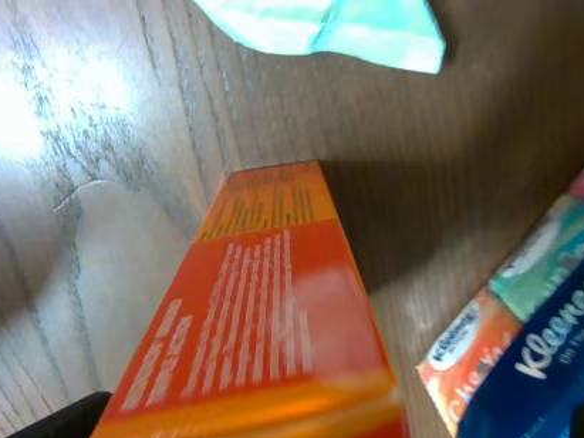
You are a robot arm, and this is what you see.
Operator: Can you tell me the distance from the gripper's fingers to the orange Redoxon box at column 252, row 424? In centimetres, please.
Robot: About 4.5 centimetres.
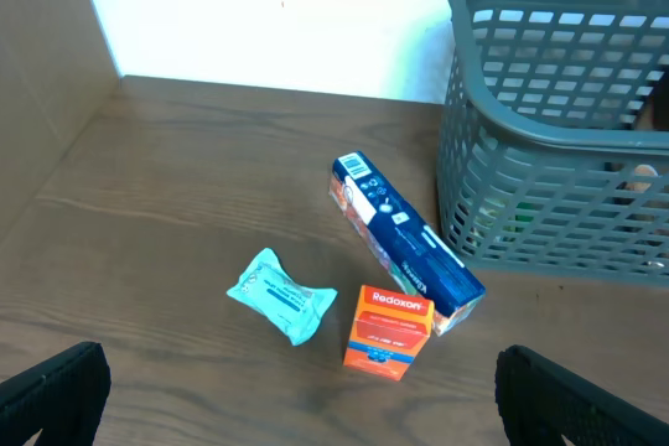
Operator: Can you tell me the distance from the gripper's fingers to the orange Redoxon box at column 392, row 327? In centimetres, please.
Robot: About 29.0 centimetres.
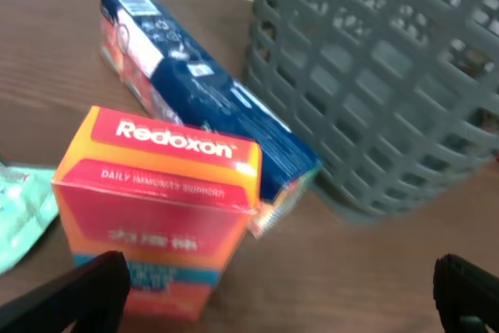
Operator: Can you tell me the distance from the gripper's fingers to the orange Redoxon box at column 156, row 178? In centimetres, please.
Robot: About 5.2 centimetres.
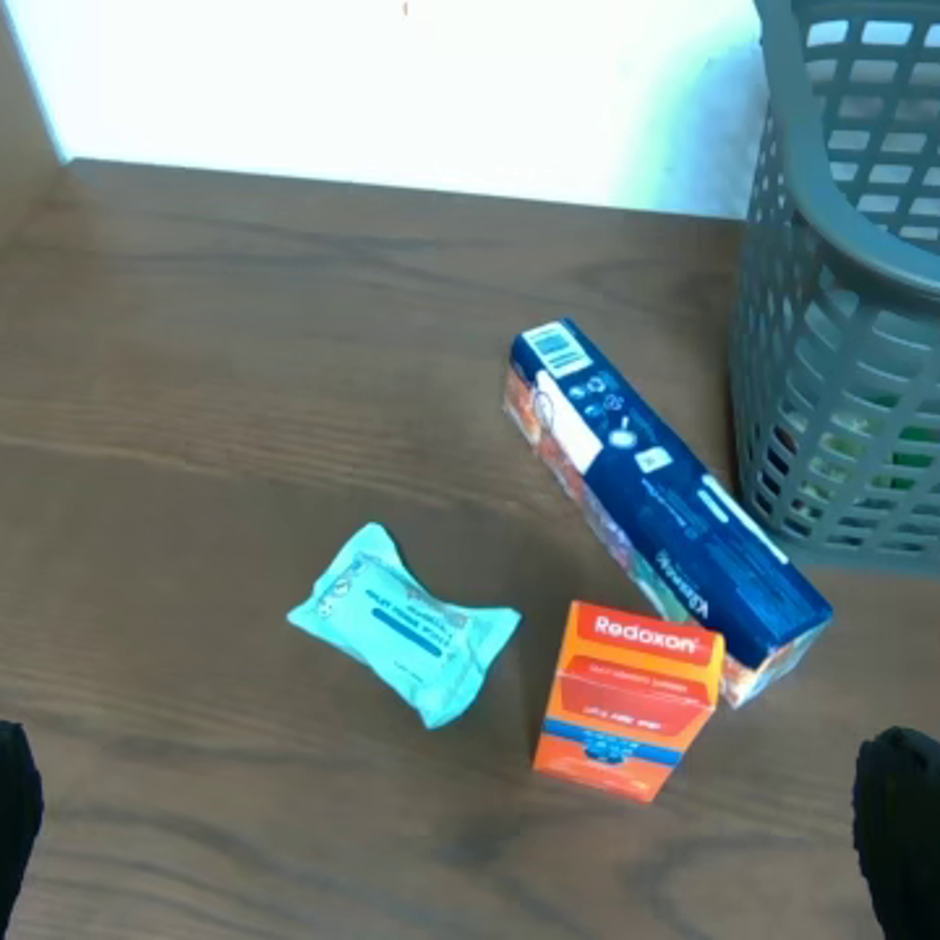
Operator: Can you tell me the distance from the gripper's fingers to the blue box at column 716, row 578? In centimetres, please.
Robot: About 40.5 centimetres.
